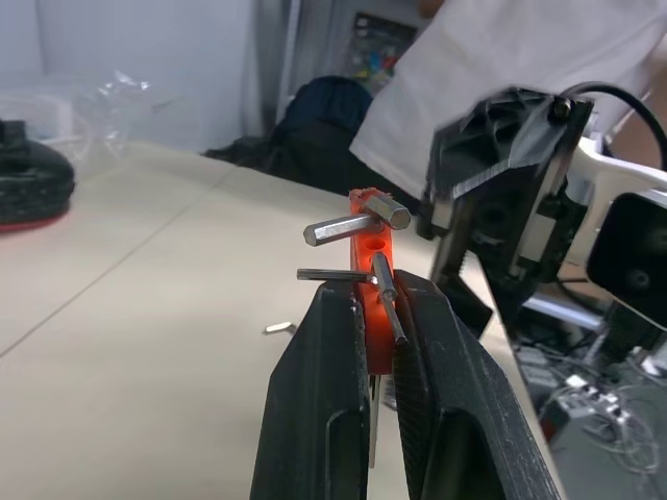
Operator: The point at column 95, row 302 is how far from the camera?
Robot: 334 millimeters
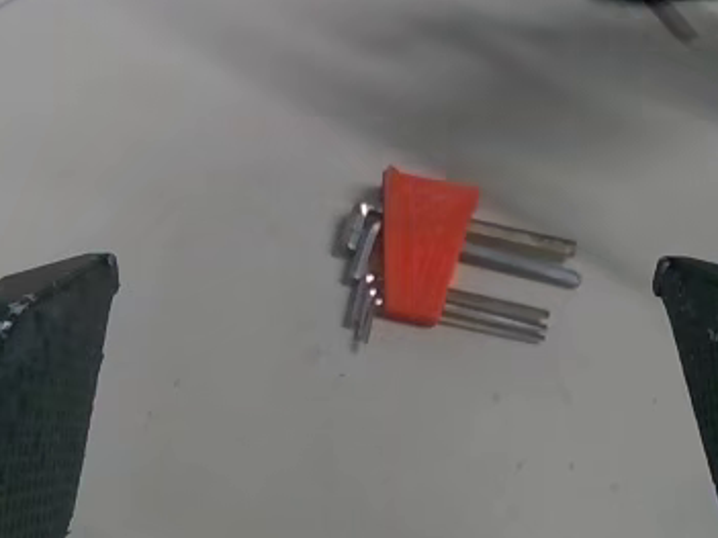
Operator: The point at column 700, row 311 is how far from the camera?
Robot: 95 millimeters
